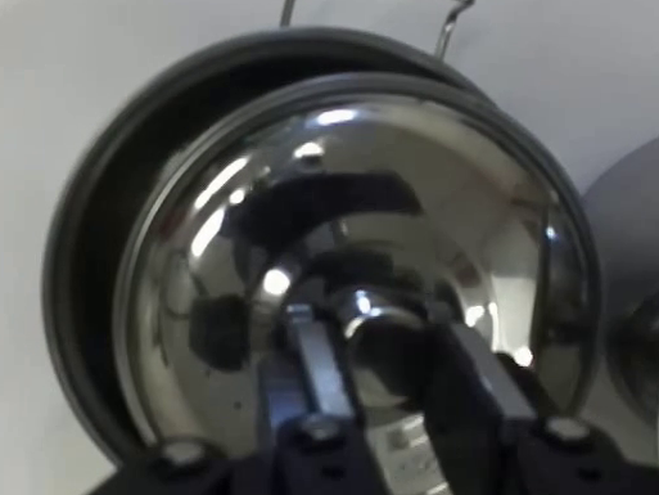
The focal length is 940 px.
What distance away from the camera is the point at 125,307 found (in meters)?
0.182

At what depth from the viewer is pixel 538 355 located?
0.622 feet

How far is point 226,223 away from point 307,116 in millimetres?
25

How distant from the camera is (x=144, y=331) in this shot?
183mm

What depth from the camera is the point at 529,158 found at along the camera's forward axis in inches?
7.34

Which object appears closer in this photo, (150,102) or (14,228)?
(150,102)

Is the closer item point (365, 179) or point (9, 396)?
point (365, 179)

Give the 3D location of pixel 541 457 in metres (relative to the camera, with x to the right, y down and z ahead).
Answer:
(0.027, 0.027, 0.126)

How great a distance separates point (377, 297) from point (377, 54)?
4.9 centimetres

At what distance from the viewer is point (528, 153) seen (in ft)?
0.611

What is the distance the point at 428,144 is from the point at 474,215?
0.016 metres

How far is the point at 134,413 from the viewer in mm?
187

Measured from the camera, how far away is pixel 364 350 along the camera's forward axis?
170 mm

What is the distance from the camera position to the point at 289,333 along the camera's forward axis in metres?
0.170

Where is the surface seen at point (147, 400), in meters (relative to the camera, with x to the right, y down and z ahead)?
(-0.037, 0.031, 0.187)

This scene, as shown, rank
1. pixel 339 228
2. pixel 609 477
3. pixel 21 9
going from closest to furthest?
pixel 609 477 → pixel 339 228 → pixel 21 9

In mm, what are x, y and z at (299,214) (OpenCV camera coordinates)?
(-6, -6, 179)

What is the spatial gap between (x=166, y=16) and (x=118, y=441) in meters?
0.096

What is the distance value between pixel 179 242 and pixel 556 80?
0.336 feet

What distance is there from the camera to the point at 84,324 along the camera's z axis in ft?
0.625

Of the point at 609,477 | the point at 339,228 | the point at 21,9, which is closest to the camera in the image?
the point at 609,477

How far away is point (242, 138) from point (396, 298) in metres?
0.042

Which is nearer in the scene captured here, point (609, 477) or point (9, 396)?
point (609, 477)
